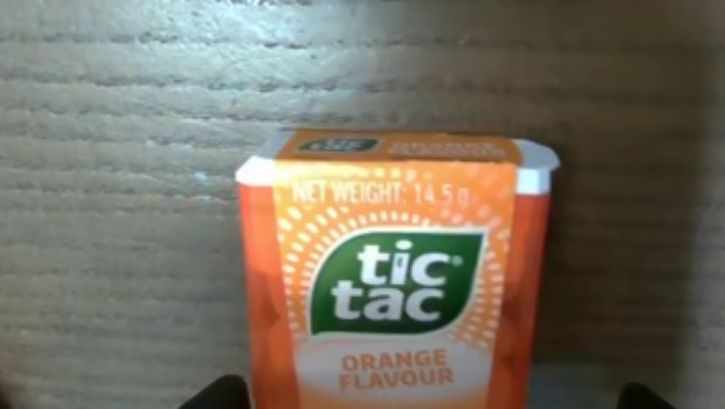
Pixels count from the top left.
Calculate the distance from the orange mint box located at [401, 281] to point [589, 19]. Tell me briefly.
approx 1.6 in
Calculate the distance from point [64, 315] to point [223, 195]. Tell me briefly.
approx 1.2 in
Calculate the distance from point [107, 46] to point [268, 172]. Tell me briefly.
approx 1.2 in
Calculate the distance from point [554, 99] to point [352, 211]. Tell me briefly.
approx 1.2 in
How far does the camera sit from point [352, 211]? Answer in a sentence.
It's about 3.1 in away.
